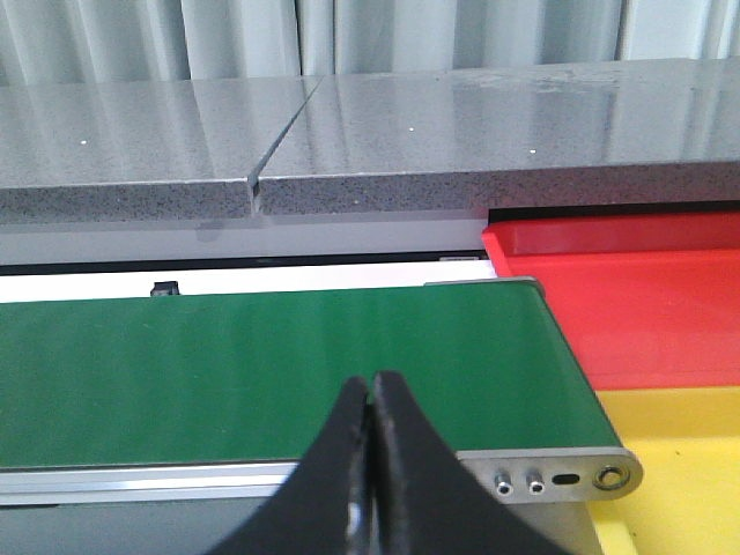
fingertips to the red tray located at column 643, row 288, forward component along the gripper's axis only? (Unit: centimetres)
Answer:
36.3 cm.
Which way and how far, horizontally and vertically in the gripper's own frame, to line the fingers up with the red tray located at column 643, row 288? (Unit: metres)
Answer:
Right by 0.234 m, down by 0.124 m.
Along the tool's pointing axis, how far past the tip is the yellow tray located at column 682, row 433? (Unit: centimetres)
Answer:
18.5 cm.
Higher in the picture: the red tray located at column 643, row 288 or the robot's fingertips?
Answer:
The red tray located at column 643, row 288.
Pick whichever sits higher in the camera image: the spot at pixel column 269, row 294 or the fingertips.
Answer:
The spot at pixel column 269, row 294.
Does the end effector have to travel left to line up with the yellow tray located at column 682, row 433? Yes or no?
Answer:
No.
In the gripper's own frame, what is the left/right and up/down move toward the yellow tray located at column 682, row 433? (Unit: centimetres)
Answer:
Right by 18.1 cm, down by 14.1 cm.
